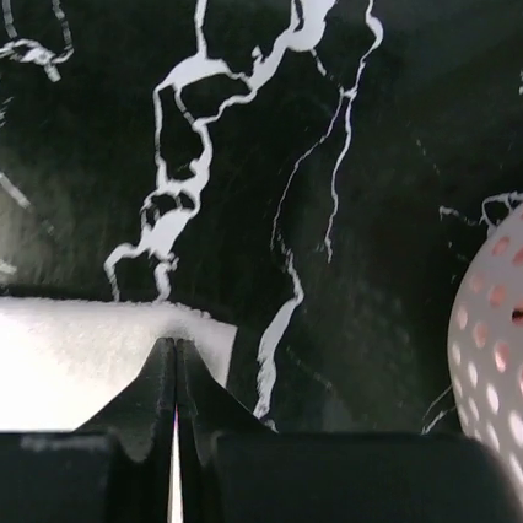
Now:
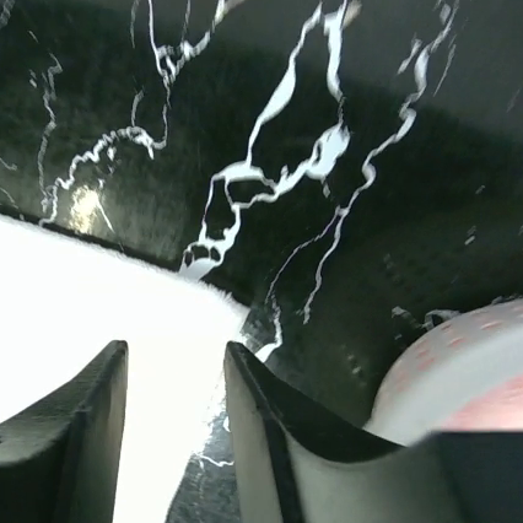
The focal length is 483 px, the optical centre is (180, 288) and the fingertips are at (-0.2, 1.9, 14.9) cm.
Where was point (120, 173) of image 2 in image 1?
[16, 118]
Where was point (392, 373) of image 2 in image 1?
[468, 295]
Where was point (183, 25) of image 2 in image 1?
out of view
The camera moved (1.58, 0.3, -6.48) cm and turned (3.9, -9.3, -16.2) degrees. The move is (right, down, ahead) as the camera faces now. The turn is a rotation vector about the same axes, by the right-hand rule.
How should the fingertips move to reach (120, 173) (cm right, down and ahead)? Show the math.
Same point in image 1: (16, 118)
Lens distortion: small
Without the rotation = (16, 118) rotated by (-3.9, 9.3, 16.2) degrees = (147, 133)
Parallax in y = 133 − 173 = -40 px
Pixels from centre = 133 − 288 = -155 px
Depth = (focal length × move down − pixels from centre × move ahead) ÷ parallax = (483 × 0.3 − (-155) × (-6.48)) ÷ (-40) = (144.9 − 1004.4) ÷ (-40) = -859.5 ÷ (-40) = 21.5 cm
Right of the camera = (x − centre x) × depth ÷ focal length = (120 − 180) × 21.5 ÷ 483 = -2.7 cm
Down from the camera = (y − centre y) × depth ÷ focal length = (173 − 288) × 21.5 ÷ 483 = -5.1 cm
Offset = (right, down, depth) − fingertips = (-2.7, -5.1, 21.5) − (-0.2, 1.9, 14.9) = (-2.5, -7.0, 6.6) cm
If I closed now, would that point be between the fingertips? no
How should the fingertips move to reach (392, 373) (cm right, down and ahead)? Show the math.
Same point in image 1: (468, 295)
Lens distortion: small
Without the rotation = (468, 295) rotated by (-3.9, 9.3, 16.2) degrees = (569, 433)
Parallax in x = 569 − 392 = 177 px
Pixels from centre = 569 − 180 = 389 px
Depth = (focal length × move right − pixels from centre × move ahead) ÷ parallax = (483 × 1.58 − 389 × (-6.48)) ÷ 177 = (763.14 − (-2520.72)) ÷ 177 = 3283.86 ÷ 177 = 18.6 cm
Right of the camera = (x − centre x) × depth ÷ focal length = (392 − 180) × 18.6 ÷ 483 = 8.2 cm
Down from the camera = (y − centre y) × depth ÷ focal length = (373 − 288) × 18.6 ÷ 483 = 3.3 cm
Offset = (right, down, depth) − fingertips = (8.2, 3.3, 18.6) − (-0.2, 1.9, 14.9) = (8.4, 1.4, 3.7) cm
If I closed now, would that point be between the fingertips? no
